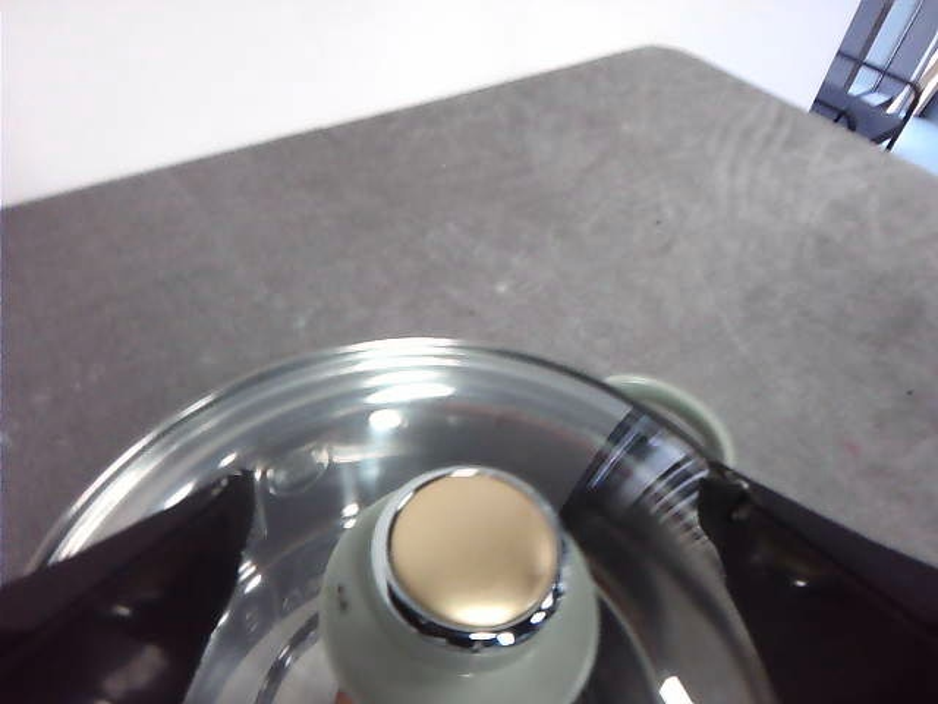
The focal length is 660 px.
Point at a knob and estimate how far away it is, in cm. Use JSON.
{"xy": [472, 563], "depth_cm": 14.9}
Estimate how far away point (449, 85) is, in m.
0.732
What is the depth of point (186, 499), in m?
0.114
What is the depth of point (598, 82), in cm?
80.0
